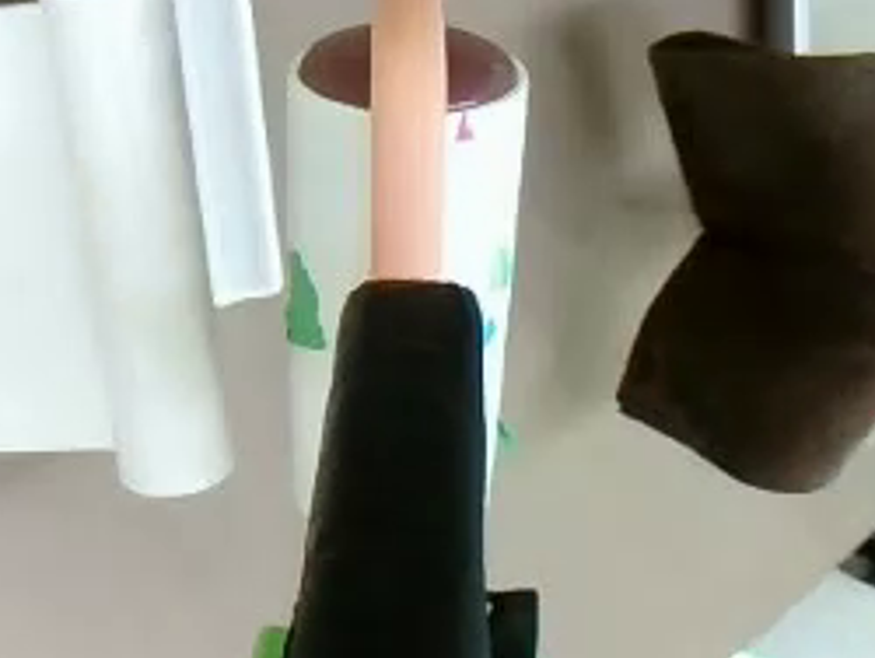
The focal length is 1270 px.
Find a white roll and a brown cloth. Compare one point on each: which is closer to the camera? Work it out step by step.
White roll: at (113, 40), depth ≈ 23.3 cm
Brown cloth: at (775, 355), depth ≈ 41.6 cm
Comparison: 23.3 < 41.6
Answer: white roll
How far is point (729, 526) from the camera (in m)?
0.61
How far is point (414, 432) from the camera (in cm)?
15.5
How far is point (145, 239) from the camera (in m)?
0.25
